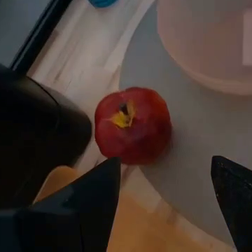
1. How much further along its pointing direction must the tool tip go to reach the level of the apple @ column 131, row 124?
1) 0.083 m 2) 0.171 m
1)
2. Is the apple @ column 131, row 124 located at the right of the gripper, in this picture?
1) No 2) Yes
1)
